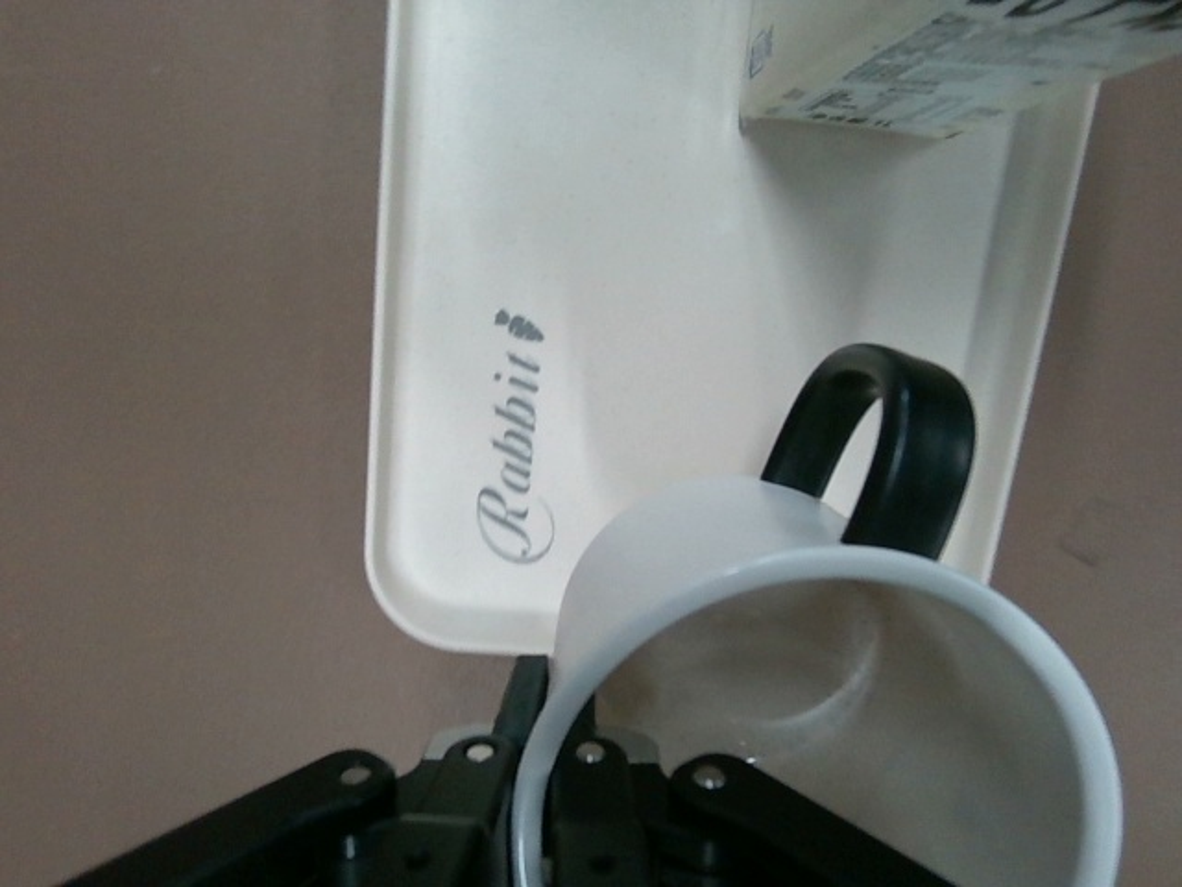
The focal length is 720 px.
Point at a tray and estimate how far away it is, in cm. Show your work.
Location: (621, 276)
Endpoints: (376, 317), (1039, 344)
Size in the image = √((1039 − 376)² + (344 − 317)²) = 664 px
True size ≈ 22.2 cm
Distance from the camera = focal length × true size / size in the image = 720 × 22.2 / 664 = 24.1 cm
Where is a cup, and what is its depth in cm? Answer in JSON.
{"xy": [769, 629], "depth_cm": 18.7}
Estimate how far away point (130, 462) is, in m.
0.241
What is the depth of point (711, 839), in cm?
10.4
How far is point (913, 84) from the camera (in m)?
0.181
